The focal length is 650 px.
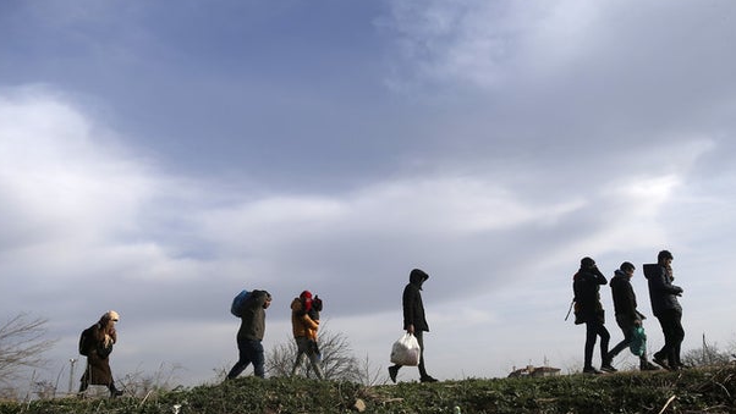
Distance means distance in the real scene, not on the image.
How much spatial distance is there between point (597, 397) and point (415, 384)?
3.17 m

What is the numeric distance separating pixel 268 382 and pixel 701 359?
11.6 meters

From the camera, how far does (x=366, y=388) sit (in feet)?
32.3

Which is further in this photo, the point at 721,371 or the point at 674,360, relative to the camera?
the point at 674,360

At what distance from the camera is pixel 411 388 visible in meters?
10.5

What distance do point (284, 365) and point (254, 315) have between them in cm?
1575

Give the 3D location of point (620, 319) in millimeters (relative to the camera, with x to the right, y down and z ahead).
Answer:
(4718, 2111, 12132)

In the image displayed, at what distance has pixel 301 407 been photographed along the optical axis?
8805 millimetres

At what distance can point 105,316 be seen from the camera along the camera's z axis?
11518 millimetres

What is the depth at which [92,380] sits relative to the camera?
36.7 ft

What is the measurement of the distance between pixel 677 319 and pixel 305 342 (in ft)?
21.7

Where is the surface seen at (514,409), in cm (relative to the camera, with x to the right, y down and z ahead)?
(207, 289, 921)

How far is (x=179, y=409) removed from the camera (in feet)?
28.0

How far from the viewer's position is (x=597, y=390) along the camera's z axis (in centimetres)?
959

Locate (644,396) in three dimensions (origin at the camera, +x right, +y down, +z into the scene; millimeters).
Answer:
(3863, 2651, 9058)

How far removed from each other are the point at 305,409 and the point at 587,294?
20.4 ft

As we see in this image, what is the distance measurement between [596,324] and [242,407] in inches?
269

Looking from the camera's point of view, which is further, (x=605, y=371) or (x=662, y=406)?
(x=605, y=371)

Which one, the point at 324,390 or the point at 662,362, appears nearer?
the point at 324,390

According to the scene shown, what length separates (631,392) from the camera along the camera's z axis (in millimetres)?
9206

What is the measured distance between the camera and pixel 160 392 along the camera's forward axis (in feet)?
32.1
